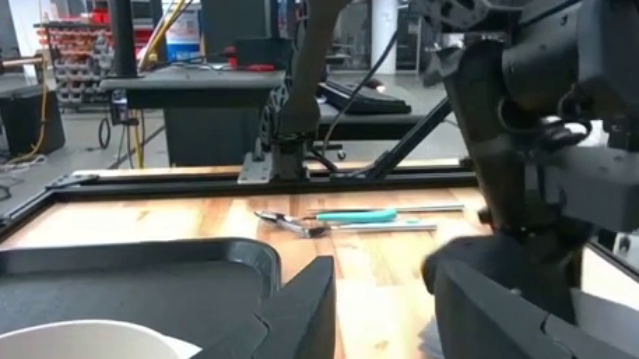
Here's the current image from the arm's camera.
Taking depth into account, the spot at pixel (497, 183) and the spot at pixel (195, 59) are 113.7 centimetres apart.
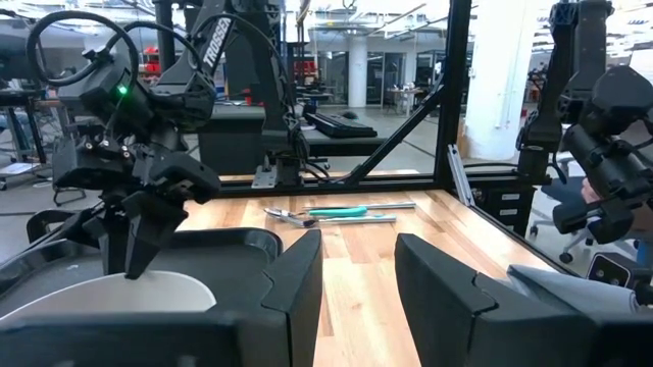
Taking depth into account, the spot at pixel (431, 191) and the spot at pixel (493, 330) are 70.9 centimetres apart.
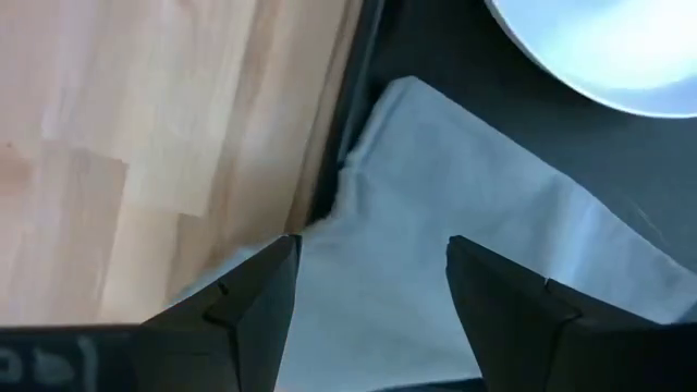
Taking depth into account, the spot at pixel (679, 122) and the spot at pixel (493, 159) are 12.7 centimetres apart.
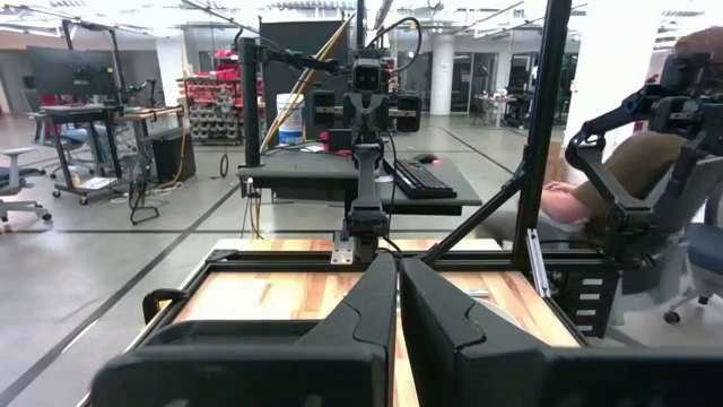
Taking depth into account, the spot at pixel (380, 296) and the spot at pixel (216, 66) are 528.6 centimetres apart.
